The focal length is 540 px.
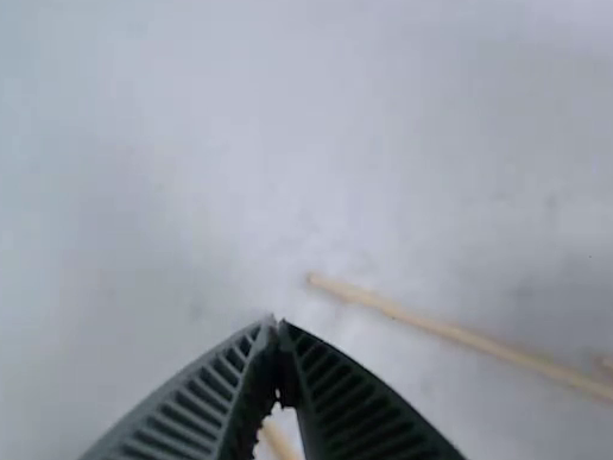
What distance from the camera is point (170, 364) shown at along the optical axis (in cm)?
21.5

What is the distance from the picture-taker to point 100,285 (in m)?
0.234

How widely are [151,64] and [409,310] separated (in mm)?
189

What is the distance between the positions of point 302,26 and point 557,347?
0.202 metres

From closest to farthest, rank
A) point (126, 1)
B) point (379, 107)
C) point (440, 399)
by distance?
point (440, 399)
point (379, 107)
point (126, 1)

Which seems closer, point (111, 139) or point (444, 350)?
point (444, 350)

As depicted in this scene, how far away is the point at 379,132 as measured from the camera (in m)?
0.255

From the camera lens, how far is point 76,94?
28.5 cm

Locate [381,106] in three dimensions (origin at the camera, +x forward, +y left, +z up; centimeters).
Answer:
(26.2, -3.7, 6.0)

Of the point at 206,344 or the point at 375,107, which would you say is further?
the point at 375,107

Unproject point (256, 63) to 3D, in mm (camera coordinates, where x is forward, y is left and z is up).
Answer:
(282, 26, 87)

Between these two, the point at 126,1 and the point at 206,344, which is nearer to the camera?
the point at 206,344

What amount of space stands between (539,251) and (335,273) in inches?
3.32

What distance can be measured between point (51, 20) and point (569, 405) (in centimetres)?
32.7

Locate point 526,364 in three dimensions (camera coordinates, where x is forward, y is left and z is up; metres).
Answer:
(0.202, -0.083, -0.050)

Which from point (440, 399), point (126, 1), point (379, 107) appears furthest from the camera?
point (126, 1)

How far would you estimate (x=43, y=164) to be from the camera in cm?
26.6

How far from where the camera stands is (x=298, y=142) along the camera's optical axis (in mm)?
257

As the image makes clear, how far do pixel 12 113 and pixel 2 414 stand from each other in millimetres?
155

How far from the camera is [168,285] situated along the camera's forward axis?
0.230m

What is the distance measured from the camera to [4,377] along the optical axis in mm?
220

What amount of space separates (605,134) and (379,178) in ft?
0.338

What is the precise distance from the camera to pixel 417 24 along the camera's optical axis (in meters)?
0.284
